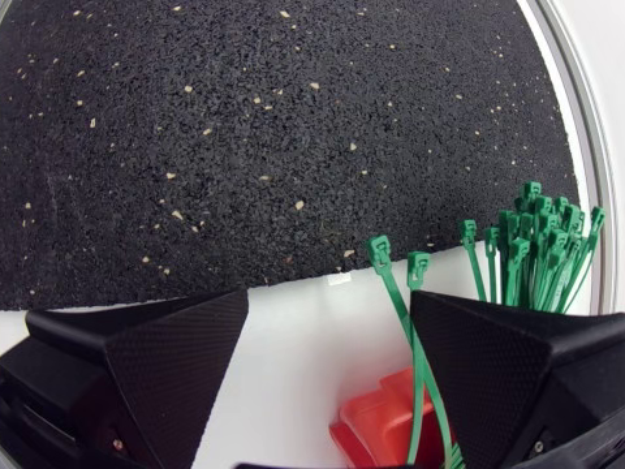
[request] Farther one, the red box near x=378, y=417 or point x=232, y=33?
[reply] It would be point x=232, y=33.
[request] Farther one, point x=387, y=226 or point x=526, y=11?
[reply] It would be point x=526, y=11.
[request] Farther one, point x=116, y=120 or point x=190, y=440?
[reply] It would be point x=116, y=120.
[request] Farther one, point x=298, y=97 or point x=533, y=64?
[reply] It would be point x=533, y=64.
